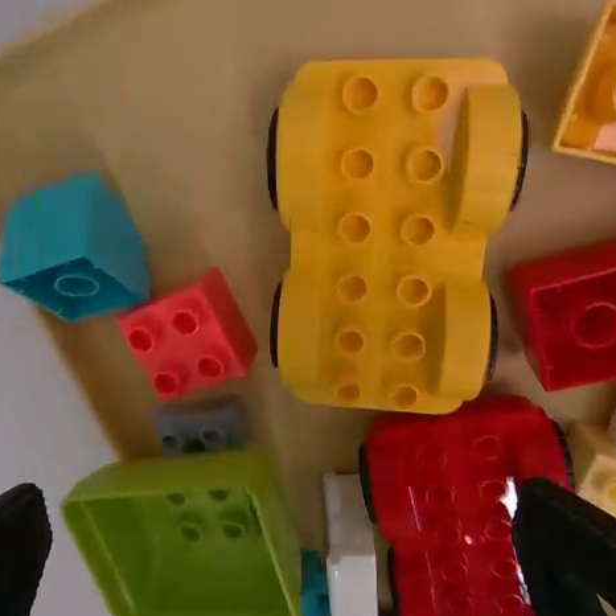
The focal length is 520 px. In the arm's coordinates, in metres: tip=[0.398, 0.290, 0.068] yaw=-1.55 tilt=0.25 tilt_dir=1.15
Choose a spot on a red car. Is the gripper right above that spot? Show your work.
Red car: pixel (454, 509)
Going straight down, the gripper lands at: (326, 378)
Error right in the image ≈ 0.040 m
Error up in the image ≈ -0.047 m
Image right, in the arm's axes = (cos(yaw), sin(yaw)) = (cos(-1.55), sin(-1.55)) = (0.021, -1.000)
Image up, in the arm's axes = (-sin(yaw), cos(yaw)) = (1.000, 0.021)
Move = error right * image right + error up * image up = 0.040 * (0.021, -1.000) + (-0.047) * (1.000, 0.021) = (-0.046, -0.041) m
Goal = tip + move = (0.398, 0.290) + (-0.046, -0.041) = (0.352, 0.249) m
Length of the move = sqrt((-0.046)^2 + (-0.041)^2) = 0.062 m
Lined up (within 0.02 m)? 0.062 >= 0.02, so no
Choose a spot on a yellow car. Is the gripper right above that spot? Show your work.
Yellow car: pixel (381, 238)
Going straight down, the gripper lands at: (326, 378)
Error right in the image ≈ 0.013 m
Error up in the image ≈ 0.040 m
Image right, in the arm's axes = (cos(yaw), sin(yaw)) = (cos(-1.55), sin(-1.55)) = (0.021, -1.000)
Image up, in the arm's axes = (-sin(yaw), cos(yaw)) = (1.000, 0.021)
Move = error right * image right + error up * image up = 0.013 * (0.021, -1.000) + 0.040 * (1.000, 0.021) = (0.040, -0.012) m
Goal = tip + move = (0.398, 0.290) + (0.040, -0.012) = (0.438, 0.278) m
Length of the move = sqrt(0.040^2 + (-0.012)^2) = 0.042 m
Lined up (within 0.02 m)? 0.042 >= 0.02, so no
